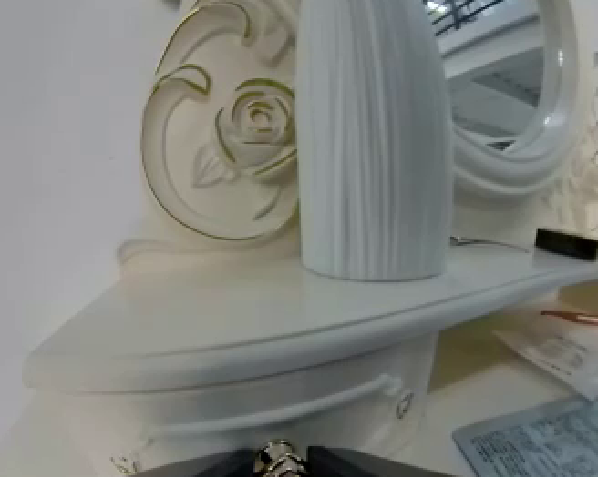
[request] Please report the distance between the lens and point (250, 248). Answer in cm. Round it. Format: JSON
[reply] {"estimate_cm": 21}
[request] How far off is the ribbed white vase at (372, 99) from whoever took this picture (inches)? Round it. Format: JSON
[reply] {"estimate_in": 5}
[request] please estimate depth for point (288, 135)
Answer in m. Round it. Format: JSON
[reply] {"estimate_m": 0.19}
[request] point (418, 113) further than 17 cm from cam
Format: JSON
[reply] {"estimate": false}
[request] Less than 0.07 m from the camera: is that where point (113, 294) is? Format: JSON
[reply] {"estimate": false}
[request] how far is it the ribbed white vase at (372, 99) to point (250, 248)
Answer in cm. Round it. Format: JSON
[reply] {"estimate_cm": 13}
